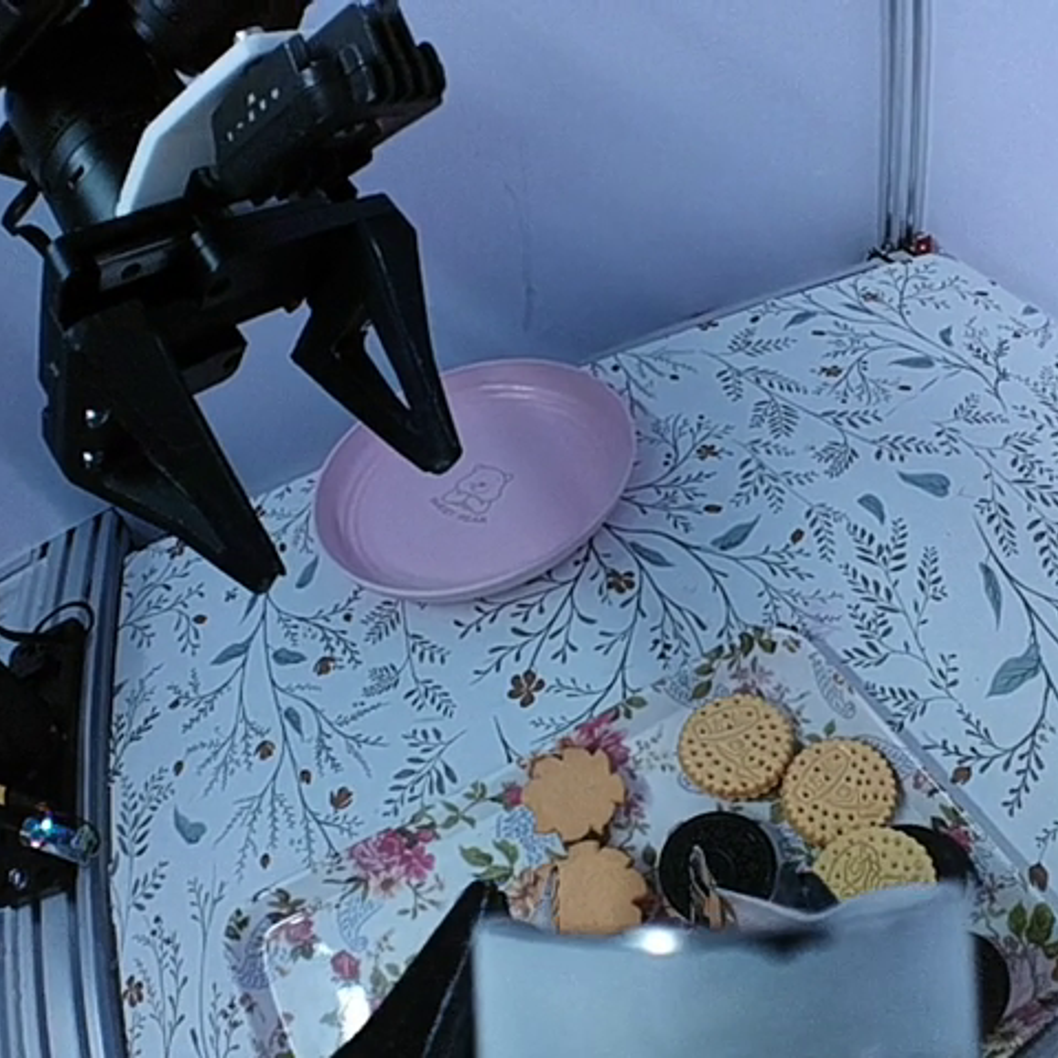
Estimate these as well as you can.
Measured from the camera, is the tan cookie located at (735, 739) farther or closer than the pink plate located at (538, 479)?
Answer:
Closer.
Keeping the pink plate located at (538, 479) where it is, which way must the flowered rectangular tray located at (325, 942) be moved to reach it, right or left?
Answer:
Right.
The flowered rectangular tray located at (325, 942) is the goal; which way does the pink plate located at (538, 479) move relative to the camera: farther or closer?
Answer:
Closer.
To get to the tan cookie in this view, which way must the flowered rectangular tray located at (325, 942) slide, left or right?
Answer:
Right.
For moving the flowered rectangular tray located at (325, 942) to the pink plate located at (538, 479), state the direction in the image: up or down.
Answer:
Up.
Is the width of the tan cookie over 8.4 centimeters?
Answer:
Nope.
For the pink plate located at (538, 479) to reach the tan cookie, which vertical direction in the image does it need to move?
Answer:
Down.
